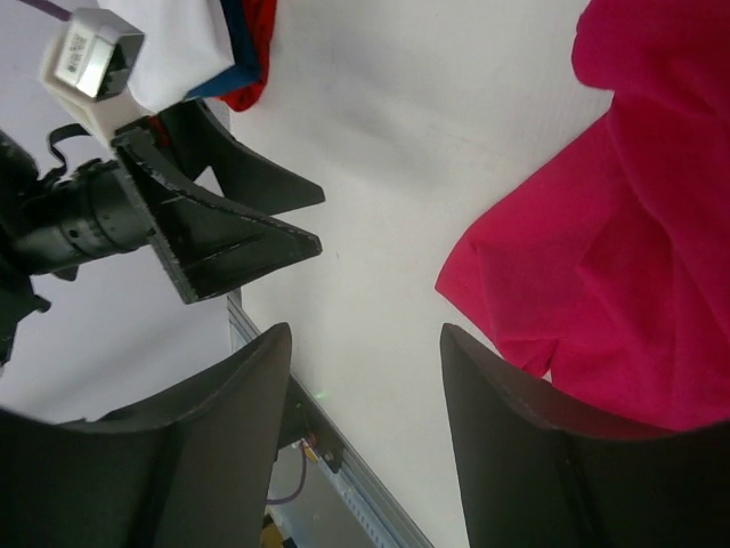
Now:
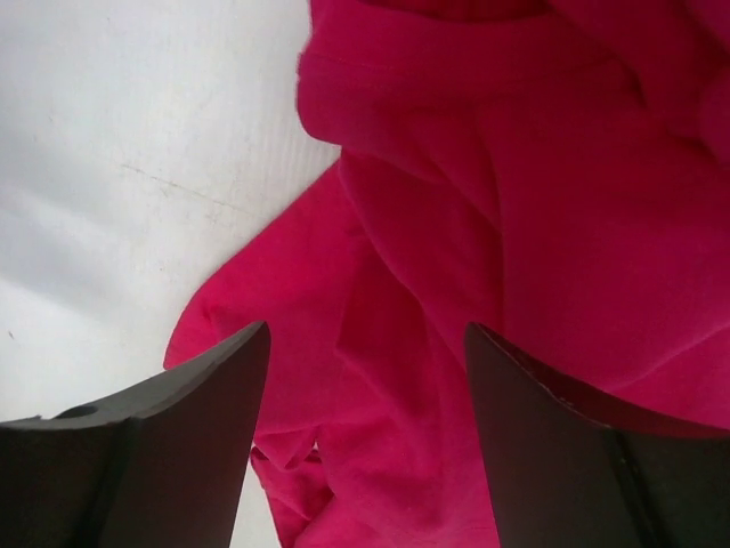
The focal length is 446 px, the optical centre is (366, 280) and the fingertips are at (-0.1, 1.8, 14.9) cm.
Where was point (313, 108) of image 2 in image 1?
[586, 55]
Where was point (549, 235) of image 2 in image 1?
out of view
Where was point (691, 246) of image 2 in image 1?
out of view
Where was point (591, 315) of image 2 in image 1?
out of view
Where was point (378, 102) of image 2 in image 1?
[647, 43]
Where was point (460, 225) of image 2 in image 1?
[723, 159]
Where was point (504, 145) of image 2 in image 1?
out of view
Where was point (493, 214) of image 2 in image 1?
out of view
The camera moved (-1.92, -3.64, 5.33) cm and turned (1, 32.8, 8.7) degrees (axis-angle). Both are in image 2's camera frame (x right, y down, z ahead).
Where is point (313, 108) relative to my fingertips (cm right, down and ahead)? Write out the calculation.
Match in image 1: (586, 55)
Lens distortion: small
Corrected for the turn = (586, 55) rotated by (-1, -32.8, -8.7) degrees = (283, 73)
Parallax in y = 73 - 108 = -35 px
Pixels from centre = 73 - 280 = -207 px
Depth = (focal length * move down - pixels from centre * move ahead) / parallax = (446 * (-3.64) - (-207) * 5.33) / (-35) = (-1623.44 - (-1103.31)) / (-35) = -520.13 / (-35) = 14.9 cm
Right of the camera = (x - centre x) * depth / focal length = (313 - 366) * 14.9 / 446 = -1.8 cm
Down from the camera = (y - centre y) * depth / focal length = (108 - 280) * 14.9 / 446 = -5.7 cm
From the fingertips = (right, down, depth) - fingertips = (-1.8, -5.7, 14.9) - (-0.1, 1.8, 14.9) = (-1.7, -7.5, 0.0) cm
Between the fingers? no
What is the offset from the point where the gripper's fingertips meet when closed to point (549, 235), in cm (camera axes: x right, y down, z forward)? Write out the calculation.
Match in image 1: out of view, so can't triangulate
Estimated depth ~ 14.7 cm
Right of the camera = (x - centre x) * depth / focal length = (549 - 366) * 14.7 / 446 = 6.0 cm
Down from the camera = (y - centre y) * depth / focal length = (235 - 280) * 14.7 / 446 = -1.5 cm
From the fingertips = (right, down, depth) - fingertips = (6.0, -1.5, 14.7) - (-0.1, 1.8, 14.9) = (6.1, -3.3, -0.2) cm
Between the fingers? no
